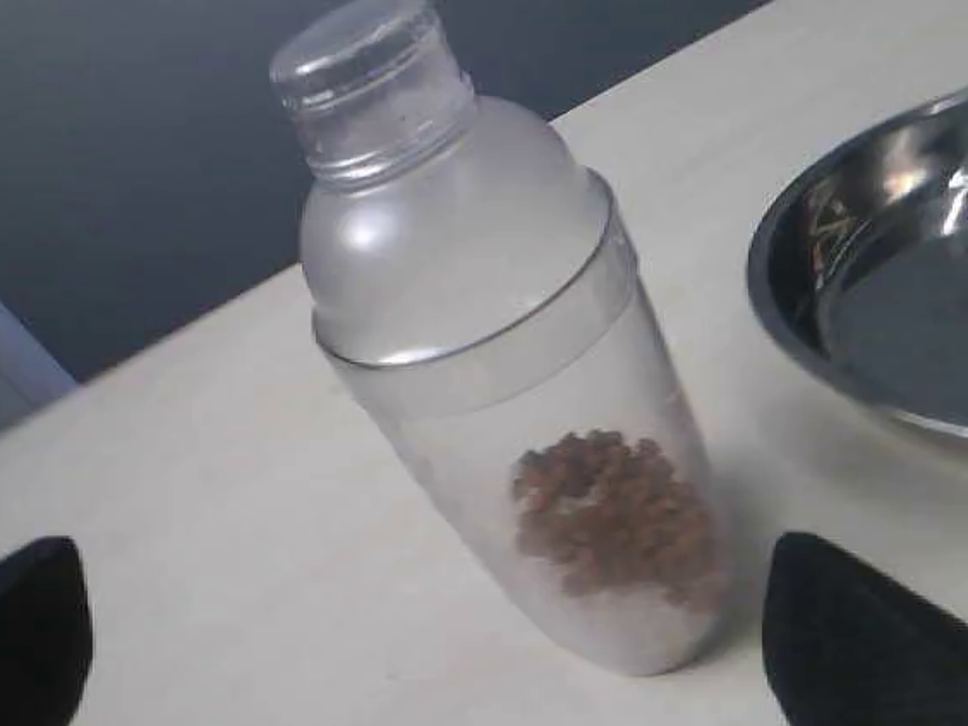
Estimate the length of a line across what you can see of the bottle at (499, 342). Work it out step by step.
True span ~ 8.1 cm
Opposite edges: (379, 424), (634, 251)
Apparent span = sqrt((634 - 379)**2 + (424 - 251)**2) = 308 px
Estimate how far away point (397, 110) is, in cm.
18.4
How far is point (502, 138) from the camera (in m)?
0.198
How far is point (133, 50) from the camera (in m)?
0.849
